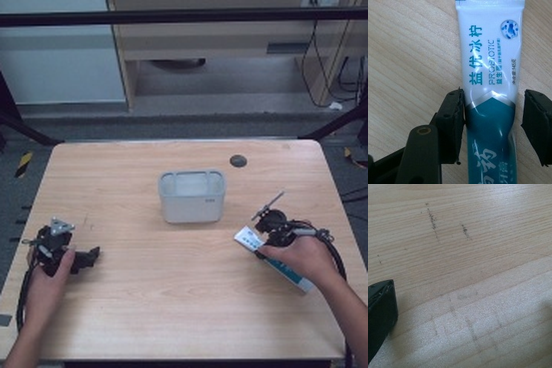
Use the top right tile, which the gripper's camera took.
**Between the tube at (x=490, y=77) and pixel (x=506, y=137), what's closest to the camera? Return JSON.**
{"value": "pixel (x=506, y=137)"}

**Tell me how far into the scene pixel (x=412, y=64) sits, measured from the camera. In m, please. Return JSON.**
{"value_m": 0.125}

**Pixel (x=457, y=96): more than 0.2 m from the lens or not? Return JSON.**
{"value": false}

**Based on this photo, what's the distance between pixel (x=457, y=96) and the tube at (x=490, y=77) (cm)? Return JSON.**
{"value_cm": 2.8}

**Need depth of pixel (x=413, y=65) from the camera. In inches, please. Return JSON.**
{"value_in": 4.9}

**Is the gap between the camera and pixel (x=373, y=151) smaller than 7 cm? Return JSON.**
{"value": false}

